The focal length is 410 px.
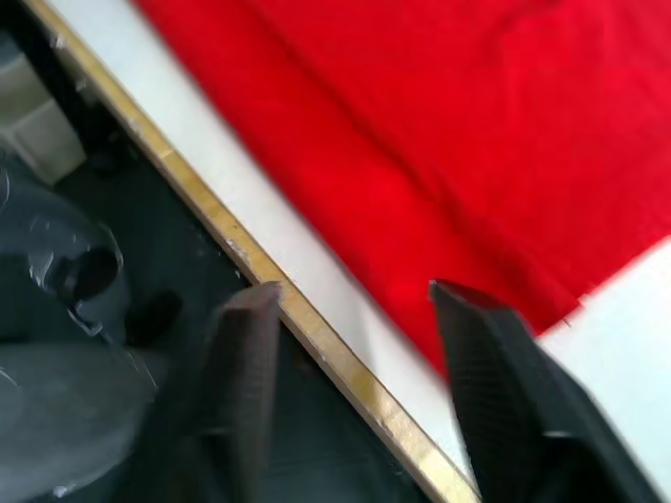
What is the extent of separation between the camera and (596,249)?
0.163 meters

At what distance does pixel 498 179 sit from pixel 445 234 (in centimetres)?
3.6

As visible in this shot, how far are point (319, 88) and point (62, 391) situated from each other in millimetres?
259

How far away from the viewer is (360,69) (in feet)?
0.626

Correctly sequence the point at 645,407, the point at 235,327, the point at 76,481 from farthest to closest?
the point at 76,481 → the point at 645,407 → the point at 235,327

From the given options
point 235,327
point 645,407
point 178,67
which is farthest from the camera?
point 178,67

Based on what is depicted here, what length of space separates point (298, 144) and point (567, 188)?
0.116 meters

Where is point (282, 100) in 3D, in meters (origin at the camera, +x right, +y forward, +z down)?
(-0.024, 0.181, -0.066)

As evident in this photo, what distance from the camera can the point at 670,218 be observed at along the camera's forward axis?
0.573 ft

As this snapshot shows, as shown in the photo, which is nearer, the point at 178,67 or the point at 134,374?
the point at 178,67

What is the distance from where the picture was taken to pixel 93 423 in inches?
11.06

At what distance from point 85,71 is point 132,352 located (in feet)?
0.866

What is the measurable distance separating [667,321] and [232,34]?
0.732 feet

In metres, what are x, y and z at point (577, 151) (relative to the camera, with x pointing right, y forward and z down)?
(0.108, 0.181, -0.043)

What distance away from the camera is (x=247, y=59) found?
18.8cm

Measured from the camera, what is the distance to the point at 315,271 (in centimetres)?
15.4

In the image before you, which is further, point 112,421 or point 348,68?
point 112,421

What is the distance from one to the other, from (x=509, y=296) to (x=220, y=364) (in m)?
0.122

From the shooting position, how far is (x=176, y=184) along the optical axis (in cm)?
16.9

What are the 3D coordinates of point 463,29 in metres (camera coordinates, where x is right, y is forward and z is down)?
(0.065, 0.206, -0.111)

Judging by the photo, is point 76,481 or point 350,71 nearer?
point 350,71

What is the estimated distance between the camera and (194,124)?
0.176m

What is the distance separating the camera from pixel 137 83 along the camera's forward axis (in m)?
0.184
